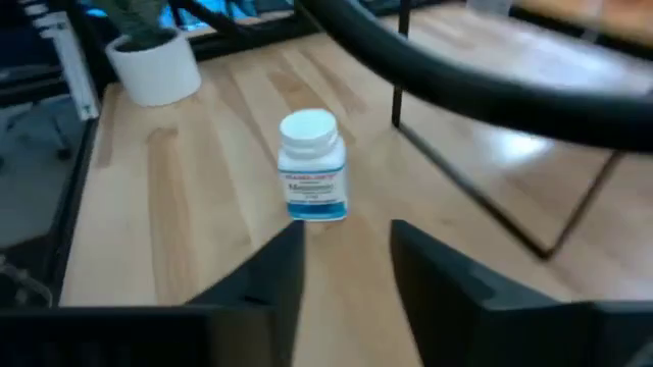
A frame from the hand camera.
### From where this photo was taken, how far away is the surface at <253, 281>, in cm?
About 6.7 centimetres from the camera.

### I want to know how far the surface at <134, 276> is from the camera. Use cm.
Looks like 25.2 centimetres.

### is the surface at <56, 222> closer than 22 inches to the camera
Yep.

